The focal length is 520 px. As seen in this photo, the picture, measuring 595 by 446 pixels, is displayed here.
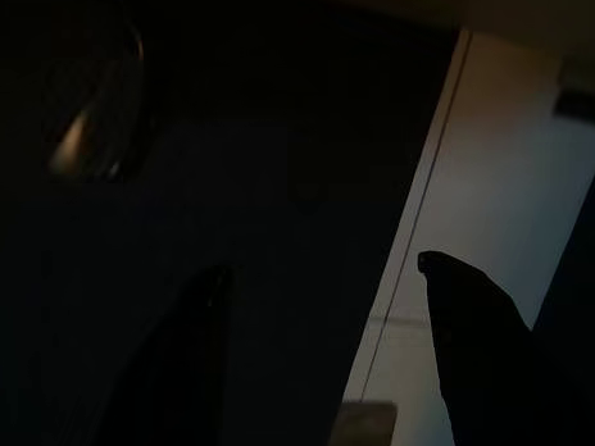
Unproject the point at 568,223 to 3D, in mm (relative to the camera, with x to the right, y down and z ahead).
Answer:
(397, 0, 767)

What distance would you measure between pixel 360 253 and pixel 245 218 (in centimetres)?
16.8

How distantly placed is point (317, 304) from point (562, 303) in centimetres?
36.1

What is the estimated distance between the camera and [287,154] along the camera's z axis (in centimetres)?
63.1

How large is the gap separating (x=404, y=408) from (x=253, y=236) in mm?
399

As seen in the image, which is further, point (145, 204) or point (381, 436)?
point (381, 436)

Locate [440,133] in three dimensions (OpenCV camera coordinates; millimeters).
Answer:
(185, -116, 670)

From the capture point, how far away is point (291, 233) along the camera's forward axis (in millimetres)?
674

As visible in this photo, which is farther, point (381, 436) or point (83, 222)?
point (381, 436)

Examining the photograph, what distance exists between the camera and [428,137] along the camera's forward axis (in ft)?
2.19

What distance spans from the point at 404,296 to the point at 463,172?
19.5 centimetres

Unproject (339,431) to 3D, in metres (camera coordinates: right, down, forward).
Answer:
(0.065, 0.324, 0.828)

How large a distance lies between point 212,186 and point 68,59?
209 millimetres

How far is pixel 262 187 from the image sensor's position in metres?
0.64

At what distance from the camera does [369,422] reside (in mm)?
838

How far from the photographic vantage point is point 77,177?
0.58 m

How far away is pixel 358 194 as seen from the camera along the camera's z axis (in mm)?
674

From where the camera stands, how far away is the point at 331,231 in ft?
2.25

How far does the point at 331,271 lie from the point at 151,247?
0.781 ft

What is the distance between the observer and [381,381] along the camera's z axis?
0.81 metres

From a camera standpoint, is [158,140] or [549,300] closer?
[158,140]
